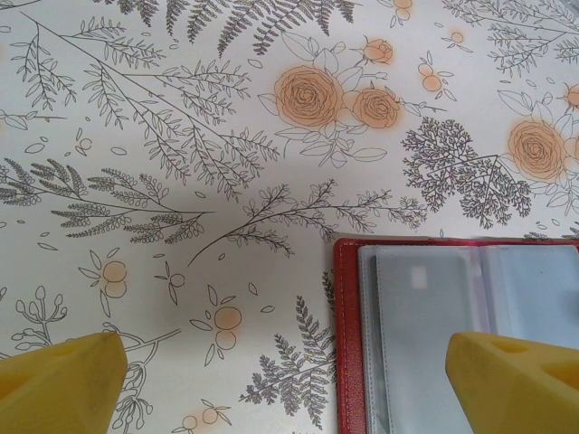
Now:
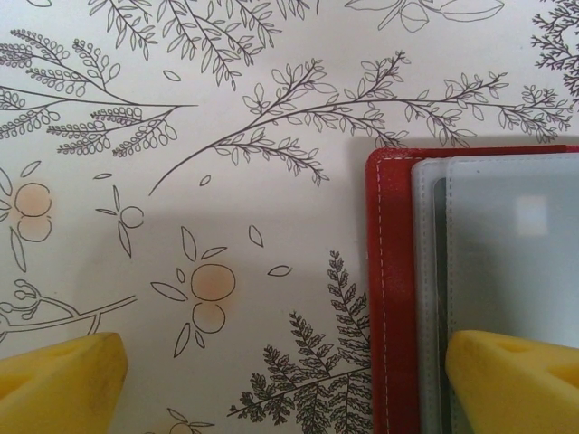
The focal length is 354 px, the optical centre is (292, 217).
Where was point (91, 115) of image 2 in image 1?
[151, 219]
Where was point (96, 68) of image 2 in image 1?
[154, 190]
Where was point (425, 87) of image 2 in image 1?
[347, 198]
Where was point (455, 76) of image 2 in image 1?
[363, 192]
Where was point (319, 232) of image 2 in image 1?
[290, 285]
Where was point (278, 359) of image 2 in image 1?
[268, 363]
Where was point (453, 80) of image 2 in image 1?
[362, 194]
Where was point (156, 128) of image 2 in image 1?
[191, 226]
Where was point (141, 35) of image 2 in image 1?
[181, 171]
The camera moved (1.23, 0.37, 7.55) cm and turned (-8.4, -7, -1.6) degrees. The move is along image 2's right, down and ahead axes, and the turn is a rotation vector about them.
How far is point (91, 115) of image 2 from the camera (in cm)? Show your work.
Match in image 1: (151, 219)
Lens distortion: small
Without the rotation = (151, 219) rotated by (8.4, 7, 1.6) degrees = (199, 164)
Parallax in x = 199 - 91 = 108 px
Pixels from centre = 199 - 292 = -93 px
Depth = (focal length * move right - pixels from centre * move ahead) / parallax = (354 * 1.23 - (-93) * 7.55) / 108 = (435.42 - (-702.15)) / 108 = 1137.57 / 108 = 10.5 cm
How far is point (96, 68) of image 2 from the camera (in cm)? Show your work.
Match in image 1: (154, 190)
Lens distortion: small
Without the rotation = (154, 190) rotated by (8.4, 7, 1.6) degrees = (201, 136)
Parallax in x = 201 - 96 = 105 px
Pixels from centre = 201 - 292 = -91 px
Depth = (focal length * move right - pixels from centre * move ahead) / parallax = (354 * 1.23 - (-91) * 7.55) / 105 = (435.42 - (-687.05)) / 105 = 1122.47 / 105 = 10.7 cm
